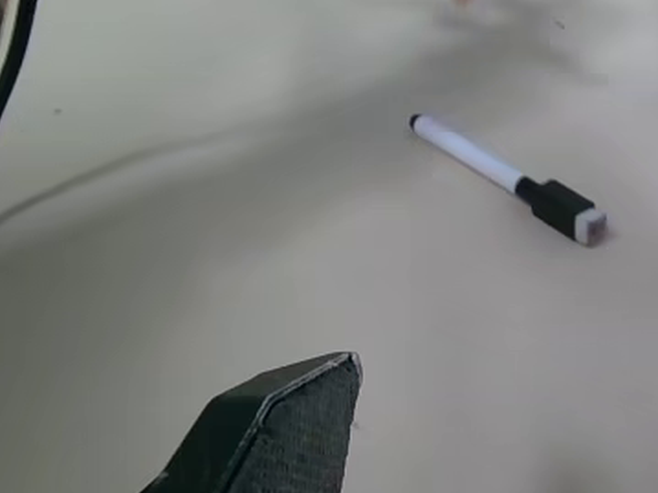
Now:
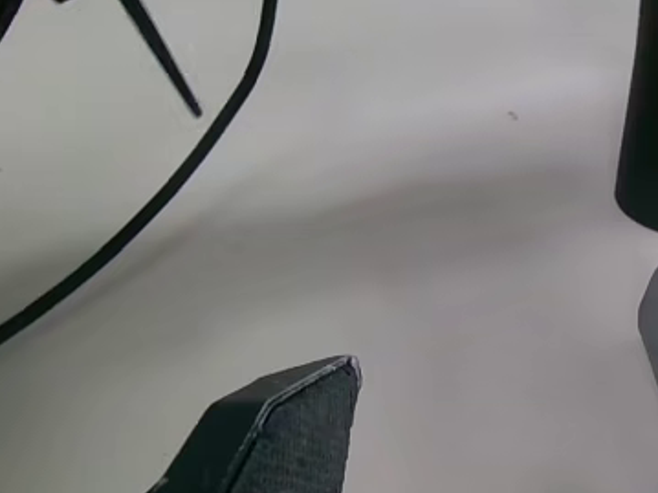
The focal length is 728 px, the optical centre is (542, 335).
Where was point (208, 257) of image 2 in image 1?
[271, 172]
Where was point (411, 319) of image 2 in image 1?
[482, 218]
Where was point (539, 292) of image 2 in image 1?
[608, 186]
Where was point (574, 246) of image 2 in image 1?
[638, 142]
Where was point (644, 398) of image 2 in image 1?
out of view
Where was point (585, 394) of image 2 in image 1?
out of view
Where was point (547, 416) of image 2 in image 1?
[631, 302]
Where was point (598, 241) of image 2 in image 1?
out of view
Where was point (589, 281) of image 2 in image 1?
out of view
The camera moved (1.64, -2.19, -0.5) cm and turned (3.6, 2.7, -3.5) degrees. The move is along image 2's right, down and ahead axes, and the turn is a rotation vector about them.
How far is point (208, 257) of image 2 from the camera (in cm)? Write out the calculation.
In image 1: (271, 172)
Lens distortion: small
Without the rotation = (271, 172) rotated by (-3.6, -2.7, 3.5) degrees = (244, 200)
Disparity in y = 200 - 257 = -57 px
Pixels from centre = 200 - 335 = -135 px
Depth = (focal length × move down - pixels from centre × move ahead) / disparity = (728 × (-2.19) - (-135) × (-0.5)) / (-57) = (-1594.32 - 67.5) / (-57) = -1661.82 / (-57) = 29.2 cm
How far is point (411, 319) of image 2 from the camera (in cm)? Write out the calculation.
In image 1: (482, 218)
Lens distortion: small
Without the rotation = (482, 218) rotated by (-3.6, -2.7, 3.5) degrees = (454, 260)
Disparity in y = 260 - 319 = -59 px
Pixels from centre = 260 - 335 = -75 px
Depth = (focal length × move down - pixels from centre × move ahead) / disparity = (728 × (-2.19) - (-75) × (-0.5)) / (-59) = (-1594.32 - 37.5) / (-59) = -1631.82 / (-59) = 27.7 cm
